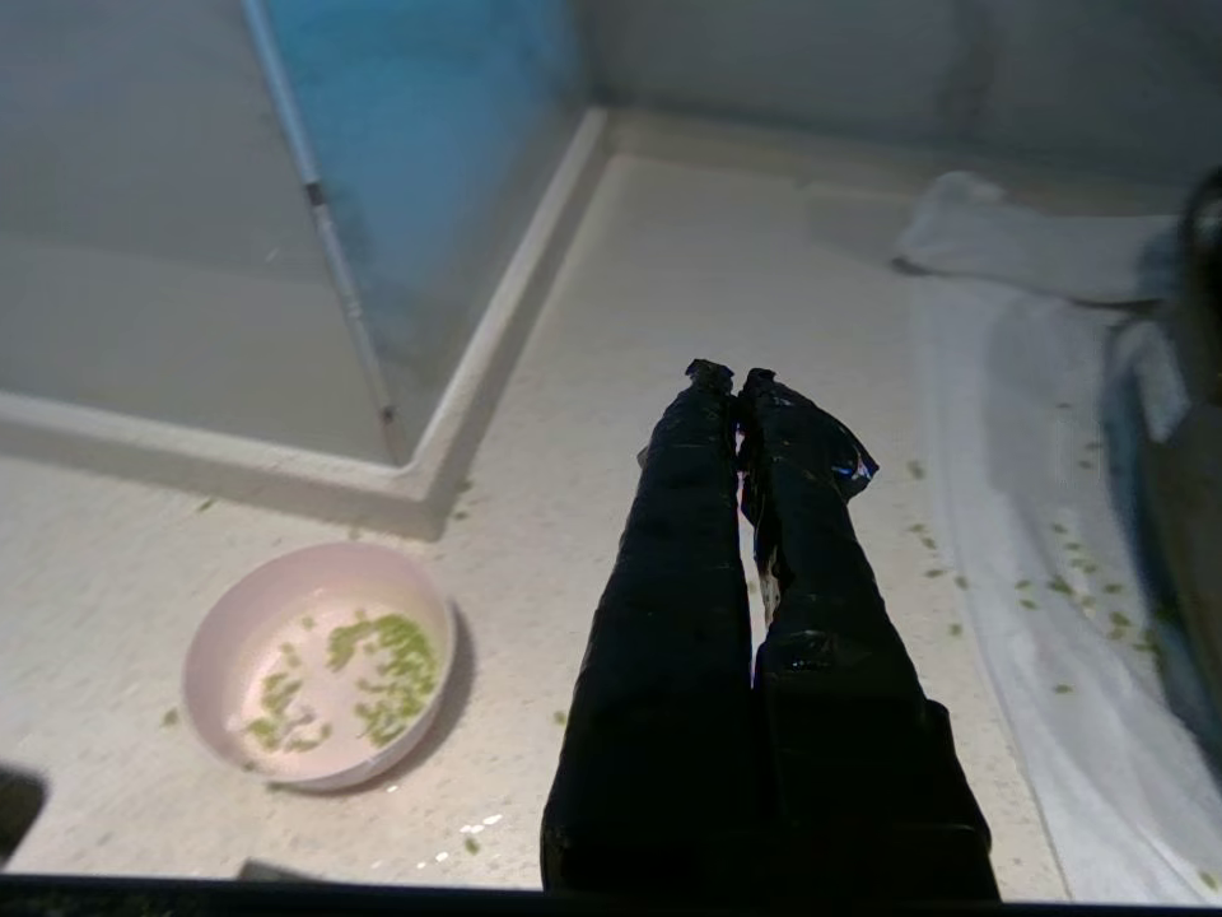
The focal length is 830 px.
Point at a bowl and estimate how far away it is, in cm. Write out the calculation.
Pixel: (242, 623)
Edges: (268, 783), (375, 544)
Size in the image = sqrt((375 - 268)^2 + (783 - 544)^2) = 262 px
Physical size ≈ 11.7 cm
Distance from the camera = focal length * physical size / size in the image = 830 * 11.7 / 262 = 37.1 cm
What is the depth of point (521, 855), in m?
0.37
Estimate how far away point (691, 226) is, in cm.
65.2
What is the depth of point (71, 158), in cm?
32.4
